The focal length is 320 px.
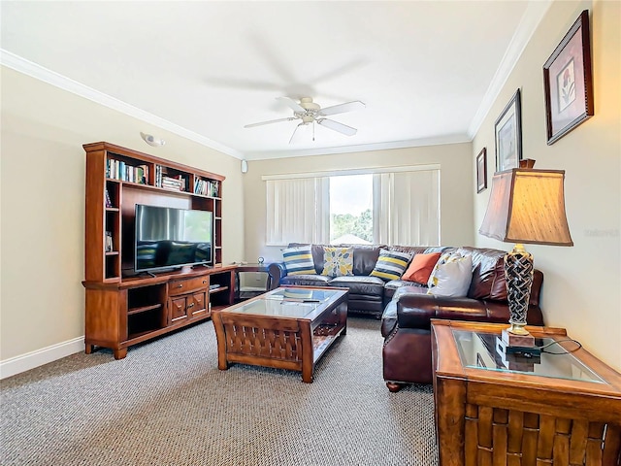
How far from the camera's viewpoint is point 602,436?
1029 millimetres

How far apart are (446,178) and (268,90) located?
2.94 m

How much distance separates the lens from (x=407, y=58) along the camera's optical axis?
2525 mm

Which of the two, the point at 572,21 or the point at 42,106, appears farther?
the point at 42,106

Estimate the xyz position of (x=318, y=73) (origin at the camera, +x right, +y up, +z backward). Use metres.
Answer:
(0.07, 1.36, -2.73)

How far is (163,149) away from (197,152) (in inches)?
26.0

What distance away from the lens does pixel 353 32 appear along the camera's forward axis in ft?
7.18

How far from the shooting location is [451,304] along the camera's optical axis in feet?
6.57

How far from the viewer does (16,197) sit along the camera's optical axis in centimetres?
253

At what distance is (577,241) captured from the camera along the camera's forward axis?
5.03 ft

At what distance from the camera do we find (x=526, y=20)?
80.7 inches

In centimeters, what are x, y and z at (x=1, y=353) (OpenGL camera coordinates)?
(-234, -91, -243)

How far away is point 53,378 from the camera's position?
242 cm

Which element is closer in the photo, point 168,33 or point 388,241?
point 168,33

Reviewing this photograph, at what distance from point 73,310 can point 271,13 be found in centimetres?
297

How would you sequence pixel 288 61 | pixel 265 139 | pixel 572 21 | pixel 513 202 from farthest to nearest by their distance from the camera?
pixel 265 139 → pixel 288 61 → pixel 572 21 → pixel 513 202

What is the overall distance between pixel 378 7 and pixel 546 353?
6.70 feet

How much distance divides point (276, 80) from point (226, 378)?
249 cm

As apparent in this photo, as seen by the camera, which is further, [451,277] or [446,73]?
[446,73]

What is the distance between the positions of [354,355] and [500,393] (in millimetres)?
1847

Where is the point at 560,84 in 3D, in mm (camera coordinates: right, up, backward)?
(1280, 758, -1648)

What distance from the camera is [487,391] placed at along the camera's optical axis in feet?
3.58

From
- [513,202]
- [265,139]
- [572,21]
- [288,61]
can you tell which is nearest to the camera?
[513,202]
